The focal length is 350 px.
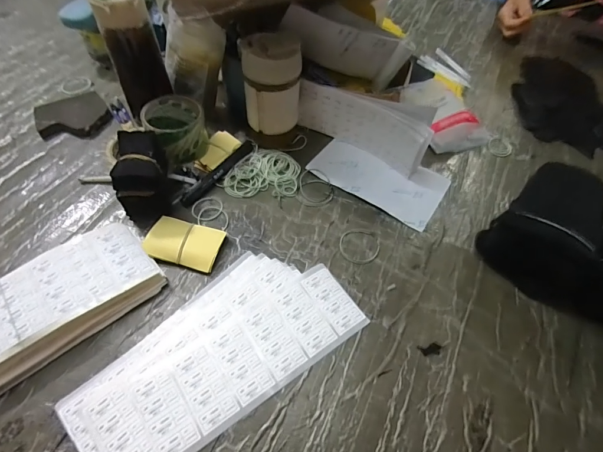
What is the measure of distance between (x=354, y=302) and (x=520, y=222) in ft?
0.725

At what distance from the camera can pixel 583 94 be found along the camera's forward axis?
65.0 centimetres

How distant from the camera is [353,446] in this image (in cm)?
34.2

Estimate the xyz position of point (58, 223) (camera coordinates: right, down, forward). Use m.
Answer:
(-0.325, -0.003, 0.467)

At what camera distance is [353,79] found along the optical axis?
59.9 centimetres

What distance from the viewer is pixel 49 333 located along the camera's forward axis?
0.355 metres

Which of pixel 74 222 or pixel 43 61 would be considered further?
pixel 43 61

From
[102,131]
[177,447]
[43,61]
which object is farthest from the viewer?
[43,61]

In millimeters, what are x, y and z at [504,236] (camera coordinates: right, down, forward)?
(252, 14, 434)

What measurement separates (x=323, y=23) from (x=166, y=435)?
0.530m

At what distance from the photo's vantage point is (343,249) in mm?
469

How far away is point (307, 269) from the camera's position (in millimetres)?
450

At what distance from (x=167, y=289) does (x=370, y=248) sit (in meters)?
0.265

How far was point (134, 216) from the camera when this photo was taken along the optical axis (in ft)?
1.564

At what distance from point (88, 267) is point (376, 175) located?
410 millimetres

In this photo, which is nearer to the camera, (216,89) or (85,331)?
(85,331)

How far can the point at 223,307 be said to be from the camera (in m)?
0.413

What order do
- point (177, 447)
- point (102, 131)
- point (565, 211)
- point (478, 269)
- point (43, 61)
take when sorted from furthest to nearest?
point (43, 61) → point (102, 131) → point (478, 269) → point (565, 211) → point (177, 447)

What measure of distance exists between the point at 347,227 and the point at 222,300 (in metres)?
0.195

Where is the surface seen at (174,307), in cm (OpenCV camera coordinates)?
(-15.1, 9.7, 41.4)

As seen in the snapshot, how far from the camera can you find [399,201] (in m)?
0.520

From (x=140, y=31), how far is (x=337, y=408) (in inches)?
20.74

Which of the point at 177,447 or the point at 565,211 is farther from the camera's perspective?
the point at 565,211
